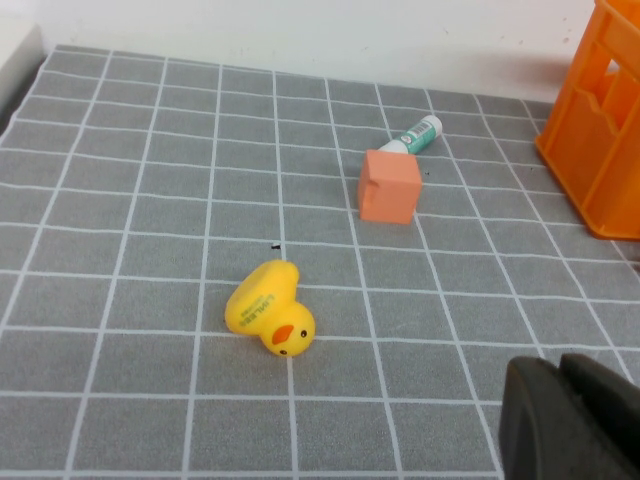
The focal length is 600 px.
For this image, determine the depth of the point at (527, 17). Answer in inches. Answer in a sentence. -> The camera is separated from the point at (527, 17) by 22.5in.
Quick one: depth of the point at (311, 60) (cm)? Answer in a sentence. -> The point at (311, 60) sits 59.6cm from the camera.
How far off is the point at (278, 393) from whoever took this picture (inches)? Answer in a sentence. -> The camera sees the point at (278, 393) at a depth of 12.3in.
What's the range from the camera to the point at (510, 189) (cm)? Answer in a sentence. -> From where the picture was taken, the point at (510, 189) is about 49.1cm away.
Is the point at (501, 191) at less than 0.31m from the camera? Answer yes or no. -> no
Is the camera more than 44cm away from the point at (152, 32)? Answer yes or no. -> yes
